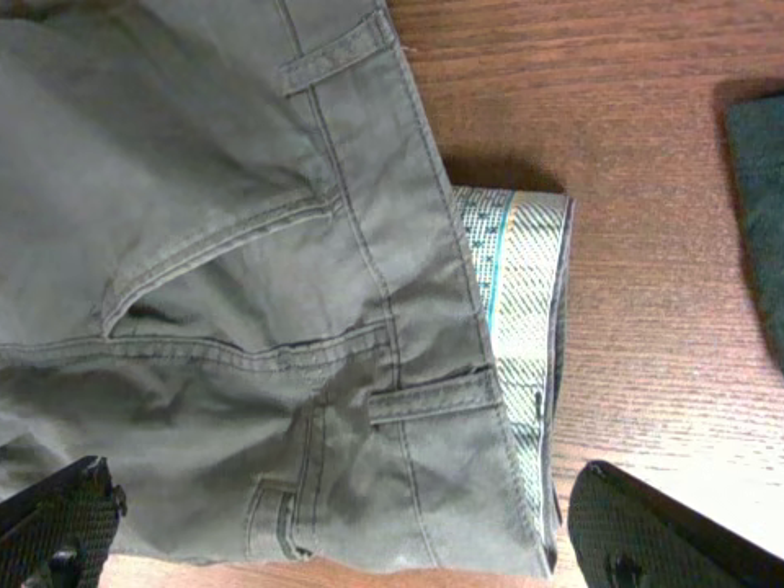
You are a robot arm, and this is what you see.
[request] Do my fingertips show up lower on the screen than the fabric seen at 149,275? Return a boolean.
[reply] True.
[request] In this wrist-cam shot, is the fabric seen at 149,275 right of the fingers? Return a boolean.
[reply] False
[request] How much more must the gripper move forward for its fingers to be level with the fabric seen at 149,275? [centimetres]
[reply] 12.9cm.
